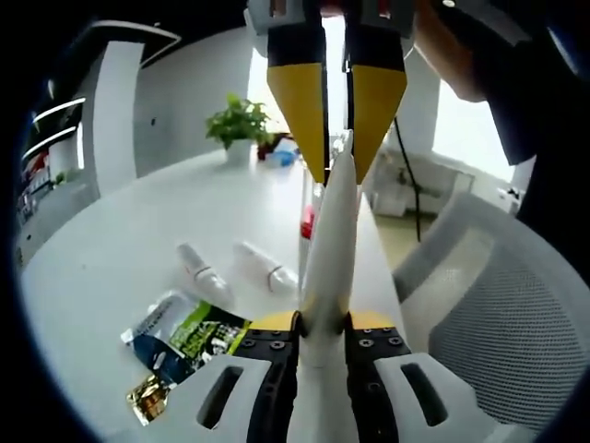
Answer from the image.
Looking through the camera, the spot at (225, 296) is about 0.213 meters away.
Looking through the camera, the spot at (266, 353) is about 0.063 meters away.
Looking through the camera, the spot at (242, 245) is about 0.265 meters away.
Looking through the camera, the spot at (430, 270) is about 0.229 meters away.
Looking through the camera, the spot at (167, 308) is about 0.176 meters away.
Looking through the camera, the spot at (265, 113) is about 0.874 meters away.
